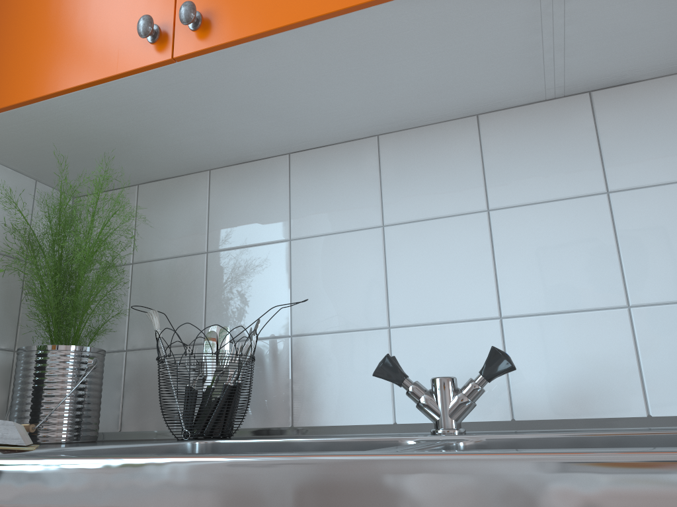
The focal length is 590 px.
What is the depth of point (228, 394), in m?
0.953
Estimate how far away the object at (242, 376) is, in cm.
102.0
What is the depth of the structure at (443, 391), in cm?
84.0
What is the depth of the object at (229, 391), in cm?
99.2
